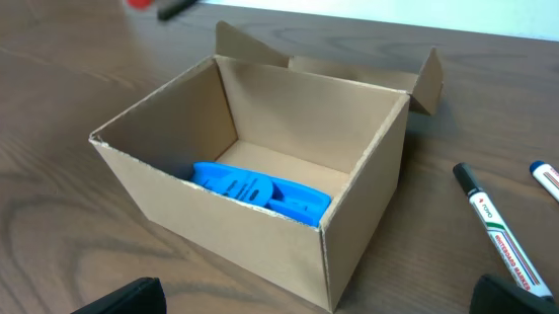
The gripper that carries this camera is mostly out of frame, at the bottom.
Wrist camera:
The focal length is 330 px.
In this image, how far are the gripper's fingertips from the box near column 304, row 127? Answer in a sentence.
It's 22.7 cm.
